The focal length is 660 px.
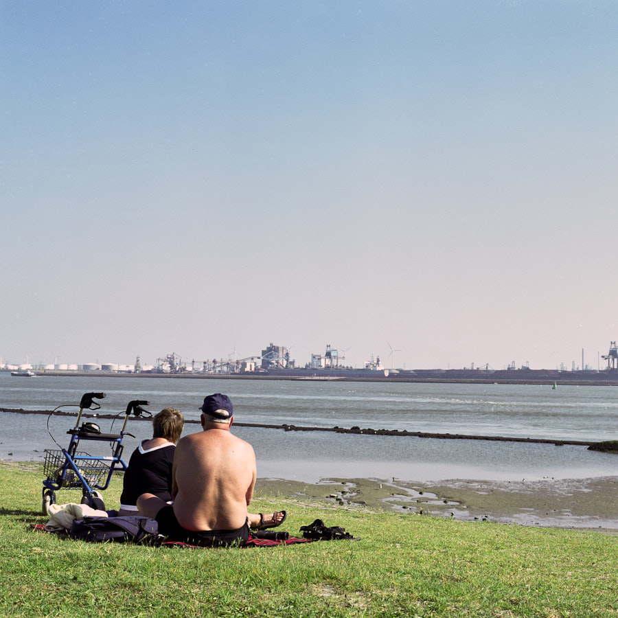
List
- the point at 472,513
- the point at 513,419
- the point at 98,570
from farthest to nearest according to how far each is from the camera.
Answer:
the point at 513,419
the point at 472,513
the point at 98,570

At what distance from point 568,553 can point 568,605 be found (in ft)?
13.3

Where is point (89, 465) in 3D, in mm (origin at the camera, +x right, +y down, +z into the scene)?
(-3149, 2242, 9539)

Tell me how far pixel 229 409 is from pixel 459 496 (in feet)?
48.9

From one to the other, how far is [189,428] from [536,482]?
25.6 meters

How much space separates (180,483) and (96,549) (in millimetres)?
918

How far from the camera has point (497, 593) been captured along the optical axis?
5.11 m

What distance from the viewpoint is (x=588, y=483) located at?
79.8 ft

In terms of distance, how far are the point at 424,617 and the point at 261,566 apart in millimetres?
1429

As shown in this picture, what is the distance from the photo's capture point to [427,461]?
30.0 metres

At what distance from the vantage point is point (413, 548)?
24.9 feet

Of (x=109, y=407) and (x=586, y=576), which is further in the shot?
(x=109, y=407)

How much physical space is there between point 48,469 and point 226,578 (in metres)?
5.61

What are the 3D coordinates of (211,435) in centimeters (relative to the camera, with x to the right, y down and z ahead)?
(-92, 120, 627)

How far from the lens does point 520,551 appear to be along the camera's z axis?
8430 millimetres

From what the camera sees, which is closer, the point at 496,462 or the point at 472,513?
the point at 472,513

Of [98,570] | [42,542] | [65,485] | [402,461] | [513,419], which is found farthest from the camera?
[513,419]

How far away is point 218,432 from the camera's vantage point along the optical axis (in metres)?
6.31

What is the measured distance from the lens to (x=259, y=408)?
238 ft

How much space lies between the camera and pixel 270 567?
5.32 metres

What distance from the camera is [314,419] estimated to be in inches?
2285

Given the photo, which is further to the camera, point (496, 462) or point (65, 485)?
point (496, 462)

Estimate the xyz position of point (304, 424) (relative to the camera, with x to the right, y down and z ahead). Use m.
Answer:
(-0.35, 8.97, 51.50)
